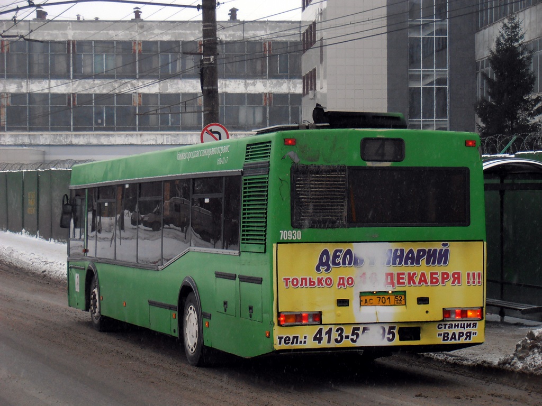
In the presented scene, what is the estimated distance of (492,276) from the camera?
1431 cm

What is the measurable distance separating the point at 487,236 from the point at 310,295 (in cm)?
643

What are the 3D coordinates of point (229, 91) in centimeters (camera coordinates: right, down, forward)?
(-318, -864, 7156)

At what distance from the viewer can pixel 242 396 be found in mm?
8570

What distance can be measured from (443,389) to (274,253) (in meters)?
2.14

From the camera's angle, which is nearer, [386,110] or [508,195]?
[508,195]

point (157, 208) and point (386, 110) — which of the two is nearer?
point (157, 208)

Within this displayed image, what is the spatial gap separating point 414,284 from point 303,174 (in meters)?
1.55

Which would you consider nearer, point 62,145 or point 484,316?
point 484,316

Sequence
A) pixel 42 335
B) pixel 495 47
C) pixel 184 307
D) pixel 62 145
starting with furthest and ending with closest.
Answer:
pixel 62 145, pixel 495 47, pixel 42 335, pixel 184 307

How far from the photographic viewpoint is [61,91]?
7150 centimetres

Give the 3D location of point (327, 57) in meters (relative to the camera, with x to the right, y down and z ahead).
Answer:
(3.41, -8.74, 55.31)

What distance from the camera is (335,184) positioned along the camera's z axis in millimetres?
8906

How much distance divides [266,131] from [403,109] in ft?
153

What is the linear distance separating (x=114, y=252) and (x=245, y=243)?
495 centimetres

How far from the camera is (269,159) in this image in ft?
28.9

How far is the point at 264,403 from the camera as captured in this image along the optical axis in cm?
821

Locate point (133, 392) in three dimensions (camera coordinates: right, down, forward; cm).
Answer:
(-132, 181, 882)

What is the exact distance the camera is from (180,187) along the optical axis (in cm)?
1123

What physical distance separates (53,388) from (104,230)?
5.32m

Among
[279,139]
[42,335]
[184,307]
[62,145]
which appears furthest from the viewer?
[62,145]

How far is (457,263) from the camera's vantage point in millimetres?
9164

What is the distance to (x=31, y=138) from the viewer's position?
71375 millimetres
